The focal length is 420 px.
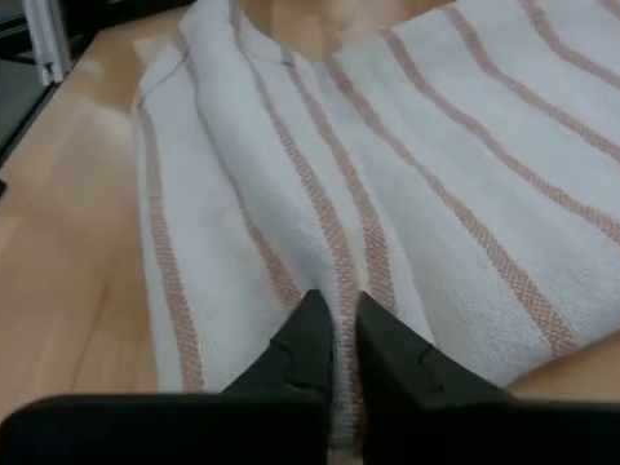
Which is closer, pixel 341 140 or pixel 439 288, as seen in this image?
pixel 439 288

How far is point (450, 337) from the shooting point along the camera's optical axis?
0.11 metres

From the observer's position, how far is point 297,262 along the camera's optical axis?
12.7 cm

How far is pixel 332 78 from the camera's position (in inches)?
8.87

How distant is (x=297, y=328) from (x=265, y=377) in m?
0.02

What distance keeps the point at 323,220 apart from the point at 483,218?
0.05 m

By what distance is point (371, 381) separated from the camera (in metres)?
0.08

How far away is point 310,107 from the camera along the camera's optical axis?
193 mm

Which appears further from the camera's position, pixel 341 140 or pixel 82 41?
pixel 82 41

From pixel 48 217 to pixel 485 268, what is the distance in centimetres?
20.8

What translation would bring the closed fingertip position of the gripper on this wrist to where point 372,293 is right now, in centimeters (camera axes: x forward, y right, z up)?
(0.4, 0.9, 0.3)

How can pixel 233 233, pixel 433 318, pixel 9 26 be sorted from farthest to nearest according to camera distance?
1. pixel 9 26
2. pixel 233 233
3. pixel 433 318

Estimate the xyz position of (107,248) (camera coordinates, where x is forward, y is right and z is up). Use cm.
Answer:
(18.4, -9.0, -0.7)

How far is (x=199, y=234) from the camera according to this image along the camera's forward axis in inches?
6.18

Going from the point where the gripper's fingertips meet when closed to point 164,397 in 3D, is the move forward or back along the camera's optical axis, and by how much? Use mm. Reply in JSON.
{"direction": "back", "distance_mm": 73}

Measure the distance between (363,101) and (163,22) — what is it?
0.28 m

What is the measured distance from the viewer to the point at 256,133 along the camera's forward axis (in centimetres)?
16.6

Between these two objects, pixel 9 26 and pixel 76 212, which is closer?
pixel 76 212

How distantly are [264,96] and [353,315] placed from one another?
0.13m

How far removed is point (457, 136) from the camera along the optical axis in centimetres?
17.1

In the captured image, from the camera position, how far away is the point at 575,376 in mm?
108

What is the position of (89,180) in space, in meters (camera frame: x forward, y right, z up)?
(0.227, -0.121, 0.029)

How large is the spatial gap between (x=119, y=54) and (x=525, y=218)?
351 millimetres

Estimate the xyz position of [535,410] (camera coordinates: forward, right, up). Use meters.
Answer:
(0.035, 0.019, -0.015)

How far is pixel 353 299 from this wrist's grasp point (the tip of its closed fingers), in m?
0.009

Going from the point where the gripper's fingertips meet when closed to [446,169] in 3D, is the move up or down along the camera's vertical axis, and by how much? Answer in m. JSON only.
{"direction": "up", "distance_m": 0.043}

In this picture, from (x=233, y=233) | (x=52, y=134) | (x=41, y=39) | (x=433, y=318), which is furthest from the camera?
(x=41, y=39)
